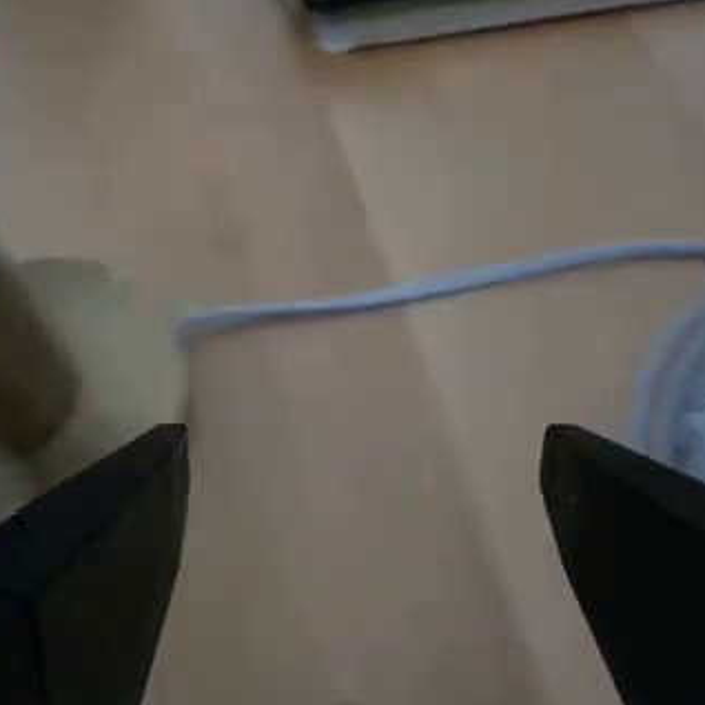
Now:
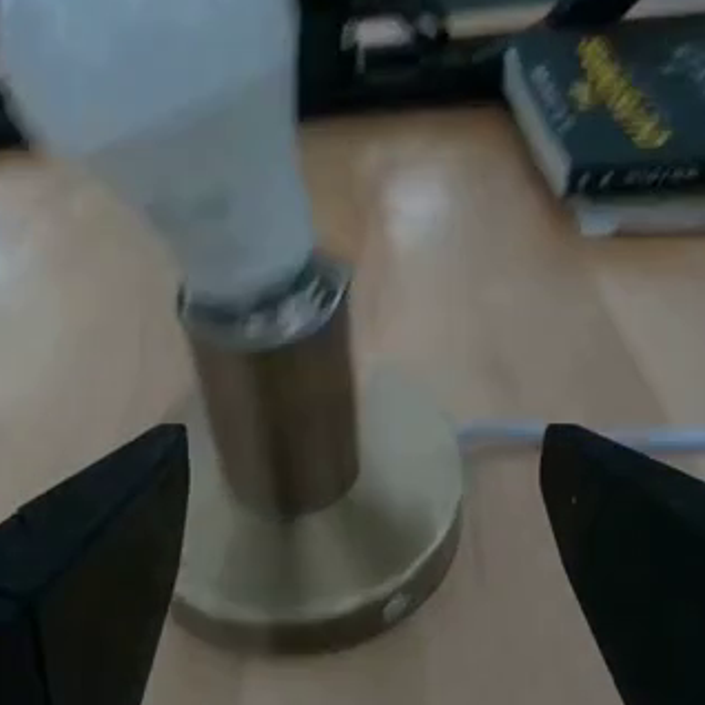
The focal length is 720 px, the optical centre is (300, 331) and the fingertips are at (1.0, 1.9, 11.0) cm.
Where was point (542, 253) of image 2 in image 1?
[280, 83]
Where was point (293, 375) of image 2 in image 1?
out of view
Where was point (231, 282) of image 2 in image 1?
out of view
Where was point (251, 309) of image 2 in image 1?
out of view
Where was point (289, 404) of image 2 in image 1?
out of view
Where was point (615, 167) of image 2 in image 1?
out of view
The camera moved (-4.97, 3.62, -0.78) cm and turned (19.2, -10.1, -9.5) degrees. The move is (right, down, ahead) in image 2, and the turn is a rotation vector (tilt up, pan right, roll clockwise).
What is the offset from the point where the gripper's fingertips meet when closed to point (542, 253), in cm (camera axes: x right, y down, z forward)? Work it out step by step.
In image 1: (280, 83)
Lens distortion: small
Corrected for the turn = (280, 83) rotated by (-19.2, 10.1, 9.5) degrees = (426, 342)
Disparity in x = 426 - 542 = -116 px
Pixels from centre = 426 - 300 = 126 px
Depth = (focal length * move right - pixels from centre * move ahead) / disparity = (720 * (-4.97) - 126 * (-0.78)) / (-116) = (-3578.4 - (-98.28)) / (-116) = -3480.12 / (-116) = 30.0 cm
Right of the camera = (x - centre x) * depth / focal length = (542 - 300) * 30.0 / 720 = 10.1 cm
Down from the camera = (y - centre y) * depth / focal length = (253 - 331) * 30.0 / 720 = -3.2 cm
Offset = (right, down, depth) - fingertips = (10.1, -3.2, 30.0) - (1.0, 1.9, 11.0) = (9.1, -5.1, 19.0) cm
Between the fingers? no
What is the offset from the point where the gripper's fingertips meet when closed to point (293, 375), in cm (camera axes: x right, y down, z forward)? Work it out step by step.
In image 1: out of view, so can't triangulate
Estimated depth ≈ 15.8 cm
Right of the camera = (x - centre x) * depth / focal length = (293 - 300) * 15.8 / 720 = -0.2 cm
Down from the camera = (y - centre y) * depth / focal length = (375 - 331) * 15.8 / 720 = 1.0 cm
Offset = (right, down, depth) - fingertips = (-0.2, 1.0, 15.8) - (1.0, 1.9, 11.0) = (-1.2, -0.9, 4.8) cm
Between the fingers? no
